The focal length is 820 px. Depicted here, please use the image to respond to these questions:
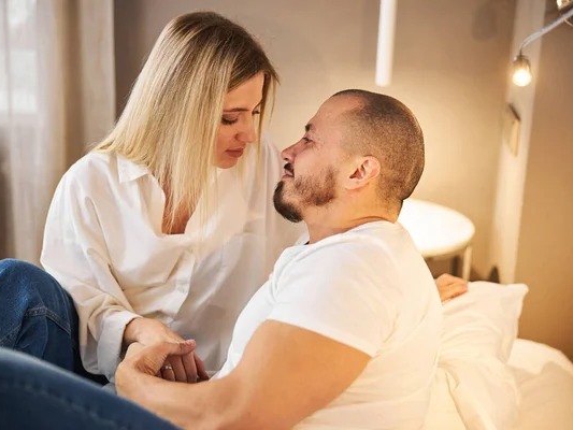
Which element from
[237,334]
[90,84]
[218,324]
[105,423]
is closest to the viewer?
[105,423]

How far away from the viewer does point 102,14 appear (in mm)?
2333

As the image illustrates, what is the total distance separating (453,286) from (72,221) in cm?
82

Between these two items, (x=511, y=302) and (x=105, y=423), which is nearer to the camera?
(x=105, y=423)

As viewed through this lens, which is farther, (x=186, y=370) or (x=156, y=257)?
(x=156, y=257)

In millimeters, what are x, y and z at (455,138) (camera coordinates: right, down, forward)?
(514, -234, 2505)

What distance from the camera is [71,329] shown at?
164 cm

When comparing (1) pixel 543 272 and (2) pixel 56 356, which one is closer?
(2) pixel 56 356

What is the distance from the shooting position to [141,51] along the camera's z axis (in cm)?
251

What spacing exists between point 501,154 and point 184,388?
1.60m

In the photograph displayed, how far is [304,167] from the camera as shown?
132 centimetres

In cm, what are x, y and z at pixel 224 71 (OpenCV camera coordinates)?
(-12, -29, 165)

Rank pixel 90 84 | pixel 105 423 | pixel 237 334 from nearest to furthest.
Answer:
pixel 105 423 → pixel 237 334 → pixel 90 84

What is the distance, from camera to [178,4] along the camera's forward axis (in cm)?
246

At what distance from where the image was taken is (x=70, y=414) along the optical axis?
971 mm

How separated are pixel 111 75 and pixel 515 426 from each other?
4.88ft

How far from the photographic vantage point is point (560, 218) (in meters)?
2.00

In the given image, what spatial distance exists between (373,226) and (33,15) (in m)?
1.48

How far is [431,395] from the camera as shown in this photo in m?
1.44

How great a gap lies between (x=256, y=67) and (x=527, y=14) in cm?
87

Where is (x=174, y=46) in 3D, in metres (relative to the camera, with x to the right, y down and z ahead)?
(-0.23, -0.34, 1.68)

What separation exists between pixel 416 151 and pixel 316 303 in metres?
0.34

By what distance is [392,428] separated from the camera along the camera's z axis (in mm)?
1195
